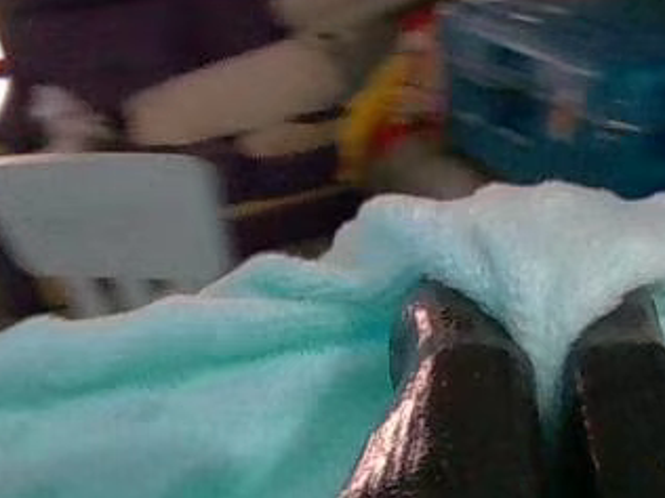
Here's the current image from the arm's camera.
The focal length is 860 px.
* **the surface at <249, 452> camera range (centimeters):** 10.9
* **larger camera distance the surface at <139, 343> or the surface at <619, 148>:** surface at <619, 148>
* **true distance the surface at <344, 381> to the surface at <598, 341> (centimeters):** 4.1
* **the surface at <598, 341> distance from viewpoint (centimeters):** 7.7
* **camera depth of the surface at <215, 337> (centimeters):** 11.9
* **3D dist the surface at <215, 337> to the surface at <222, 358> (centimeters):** 0.3
